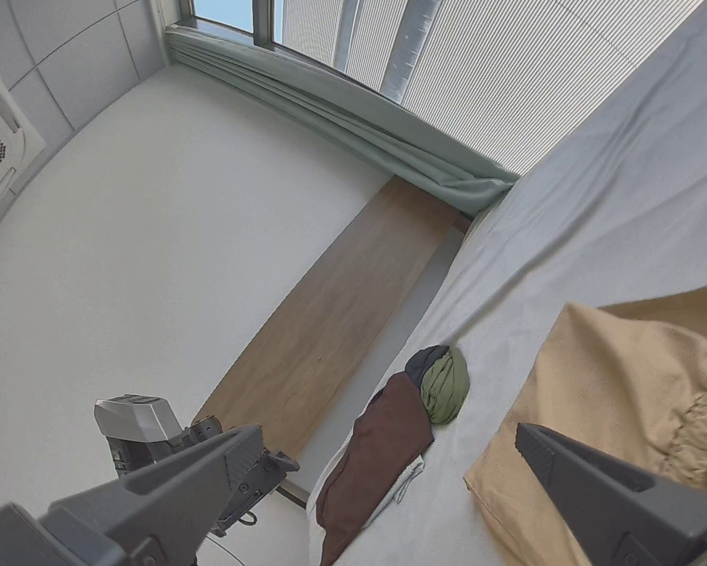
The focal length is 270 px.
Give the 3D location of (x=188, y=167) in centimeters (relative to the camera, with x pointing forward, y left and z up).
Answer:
(128.5, 87.8, 60.2)

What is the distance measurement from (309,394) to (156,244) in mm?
958

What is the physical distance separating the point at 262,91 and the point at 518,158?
139.7 centimetres

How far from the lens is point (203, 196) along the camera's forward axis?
1235mm

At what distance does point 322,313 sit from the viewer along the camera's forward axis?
3.503ft

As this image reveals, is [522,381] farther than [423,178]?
No

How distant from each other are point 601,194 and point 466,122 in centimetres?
83.8

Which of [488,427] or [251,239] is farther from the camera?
[251,239]

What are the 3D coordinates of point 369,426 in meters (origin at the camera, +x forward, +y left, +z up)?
(0.543, -0.030, -0.306)

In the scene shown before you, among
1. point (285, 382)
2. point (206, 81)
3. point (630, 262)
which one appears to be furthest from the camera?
point (206, 81)

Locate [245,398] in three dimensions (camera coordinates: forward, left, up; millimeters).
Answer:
(930, 402, -415)

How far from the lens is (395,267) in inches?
45.99

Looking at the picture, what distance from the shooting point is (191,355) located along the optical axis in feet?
3.23

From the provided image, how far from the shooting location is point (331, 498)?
0.50 metres

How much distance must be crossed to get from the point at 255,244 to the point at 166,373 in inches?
25.38

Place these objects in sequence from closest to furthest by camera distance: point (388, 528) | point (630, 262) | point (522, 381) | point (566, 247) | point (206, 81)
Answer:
1. point (630, 262)
2. point (522, 381)
3. point (388, 528)
4. point (566, 247)
5. point (206, 81)

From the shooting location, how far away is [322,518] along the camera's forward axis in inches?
19.79

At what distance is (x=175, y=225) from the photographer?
1.17 m

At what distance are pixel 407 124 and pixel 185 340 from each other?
1.28 m

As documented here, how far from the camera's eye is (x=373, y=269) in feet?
3.79

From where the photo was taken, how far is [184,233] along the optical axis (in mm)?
1160

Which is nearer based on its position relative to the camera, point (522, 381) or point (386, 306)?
point (522, 381)

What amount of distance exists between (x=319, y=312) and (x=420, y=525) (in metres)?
0.84
